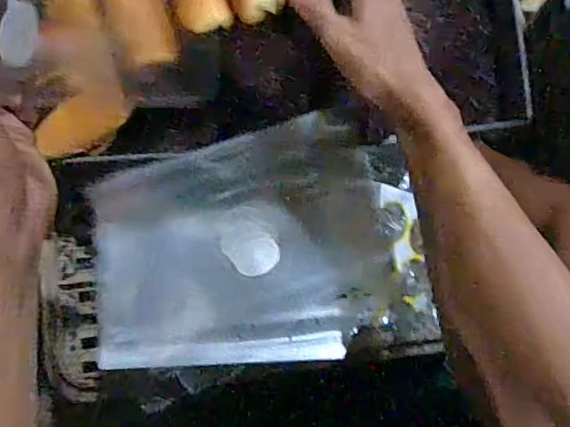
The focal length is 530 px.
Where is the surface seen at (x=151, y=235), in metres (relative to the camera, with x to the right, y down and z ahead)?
(-0.114, 0.018, 0.468)

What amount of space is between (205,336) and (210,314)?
19 millimetres

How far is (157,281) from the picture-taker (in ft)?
1.540

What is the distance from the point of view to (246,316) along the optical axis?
0.473 m

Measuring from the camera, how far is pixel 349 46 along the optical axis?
1.160 feet

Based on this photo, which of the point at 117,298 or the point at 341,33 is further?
the point at 117,298

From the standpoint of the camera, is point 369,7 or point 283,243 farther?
point 283,243

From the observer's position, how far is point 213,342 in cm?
46.8

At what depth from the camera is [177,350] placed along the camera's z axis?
465 millimetres

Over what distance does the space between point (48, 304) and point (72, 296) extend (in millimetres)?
20

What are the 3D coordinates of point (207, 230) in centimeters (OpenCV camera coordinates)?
(-6.7, 1.5, 47.4)

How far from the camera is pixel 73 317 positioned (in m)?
0.502

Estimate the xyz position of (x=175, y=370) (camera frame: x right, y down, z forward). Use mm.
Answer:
(-92, 134, 464)

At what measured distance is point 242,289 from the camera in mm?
474

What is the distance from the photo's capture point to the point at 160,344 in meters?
0.465

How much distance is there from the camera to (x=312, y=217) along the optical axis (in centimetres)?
47.5

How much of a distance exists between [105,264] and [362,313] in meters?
0.223

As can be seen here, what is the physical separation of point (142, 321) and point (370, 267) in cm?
20.3

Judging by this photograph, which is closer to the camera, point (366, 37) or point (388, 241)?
point (366, 37)

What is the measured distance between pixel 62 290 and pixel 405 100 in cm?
35.4

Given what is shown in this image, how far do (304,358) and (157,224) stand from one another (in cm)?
17.3
